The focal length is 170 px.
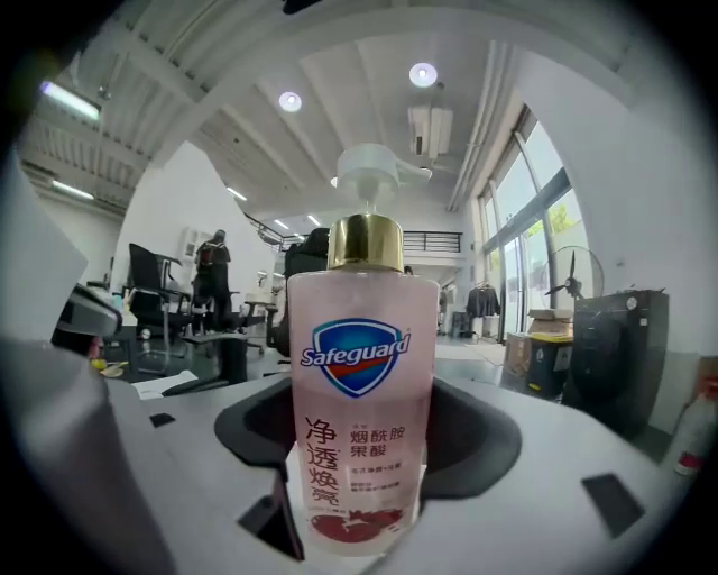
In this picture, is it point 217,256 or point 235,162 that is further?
point 235,162

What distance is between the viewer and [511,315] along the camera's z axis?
10.632ft

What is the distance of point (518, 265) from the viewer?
2.978 metres

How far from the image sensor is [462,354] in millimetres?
2816

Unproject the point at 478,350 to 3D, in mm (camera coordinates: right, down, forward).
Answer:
(2379, 1219, 3015)

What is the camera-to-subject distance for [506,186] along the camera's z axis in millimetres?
3204

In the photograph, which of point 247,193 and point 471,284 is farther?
point 247,193

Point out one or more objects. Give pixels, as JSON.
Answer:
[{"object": "clear pink plastic pump bottle", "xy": [360, 361]}]

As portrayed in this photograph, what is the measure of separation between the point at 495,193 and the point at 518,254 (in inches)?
87.01

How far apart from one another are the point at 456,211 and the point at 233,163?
9.204 meters

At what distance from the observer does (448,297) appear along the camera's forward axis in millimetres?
6160

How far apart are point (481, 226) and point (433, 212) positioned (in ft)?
6.751

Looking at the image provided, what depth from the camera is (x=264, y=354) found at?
194.7cm

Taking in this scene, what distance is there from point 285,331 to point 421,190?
7.285 metres

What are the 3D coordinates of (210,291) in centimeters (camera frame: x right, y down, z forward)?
(-165.7, -0.5, 147.7)

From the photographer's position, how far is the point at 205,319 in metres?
1.478

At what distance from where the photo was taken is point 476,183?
4.233 meters

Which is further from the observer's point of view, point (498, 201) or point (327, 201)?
point (327, 201)
